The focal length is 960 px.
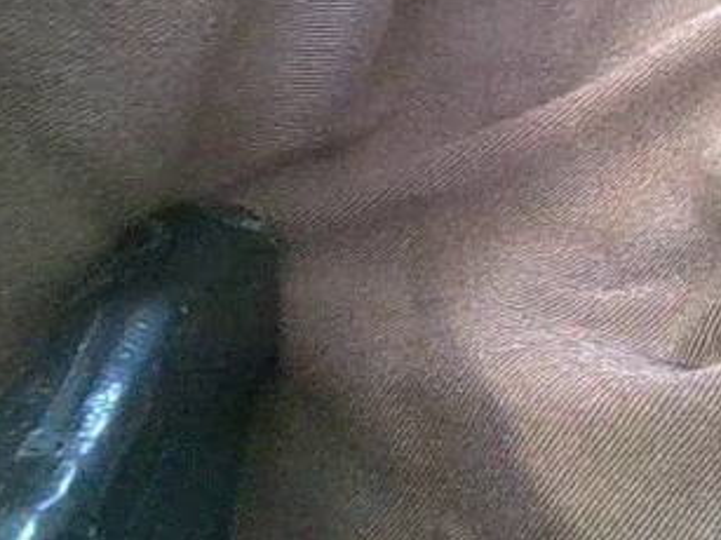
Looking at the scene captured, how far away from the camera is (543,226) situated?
9.7 centimetres

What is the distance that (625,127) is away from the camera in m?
0.10

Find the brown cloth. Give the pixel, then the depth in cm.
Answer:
[524,78], 10.0 cm

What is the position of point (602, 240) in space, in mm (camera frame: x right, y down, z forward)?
(24, -3, 94)

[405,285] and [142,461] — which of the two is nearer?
[142,461]

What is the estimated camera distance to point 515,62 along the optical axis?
0.326 ft

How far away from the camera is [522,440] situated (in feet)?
0.28

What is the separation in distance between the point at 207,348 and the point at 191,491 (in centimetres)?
1.1

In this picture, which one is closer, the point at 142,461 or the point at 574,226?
the point at 142,461

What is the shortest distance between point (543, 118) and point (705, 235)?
0.02 meters

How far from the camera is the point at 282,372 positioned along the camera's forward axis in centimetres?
10.0

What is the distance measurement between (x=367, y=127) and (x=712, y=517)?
0.05 m

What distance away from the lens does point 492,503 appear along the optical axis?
0.287 ft

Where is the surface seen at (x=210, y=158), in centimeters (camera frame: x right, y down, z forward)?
(-1.4, -1.1, 9.3)

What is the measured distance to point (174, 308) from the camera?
0.08 meters

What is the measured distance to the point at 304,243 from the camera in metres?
0.10

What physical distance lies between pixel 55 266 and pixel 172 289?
0.01 meters
